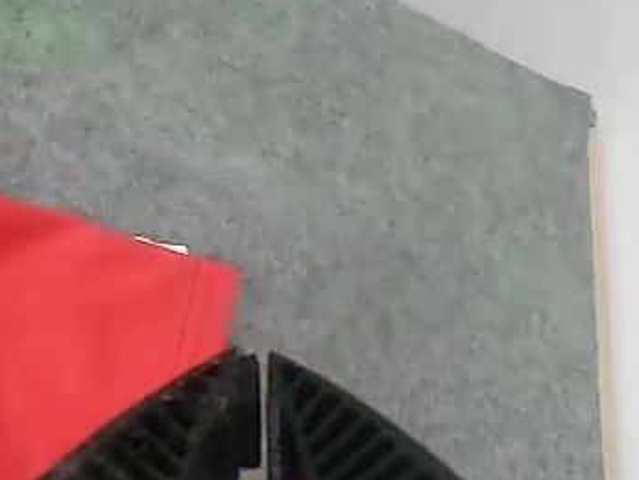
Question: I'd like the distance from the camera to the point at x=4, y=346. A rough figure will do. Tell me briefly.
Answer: The camera sees the point at x=4, y=346 at a depth of 31 cm.

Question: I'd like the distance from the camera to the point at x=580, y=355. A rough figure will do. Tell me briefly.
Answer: The camera sees the point at x=580, y=355 at a depth of 51 cm.

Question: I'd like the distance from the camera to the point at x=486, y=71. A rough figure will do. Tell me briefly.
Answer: The camera sees the point at x=486, y=71 at a depth of 55 cm.

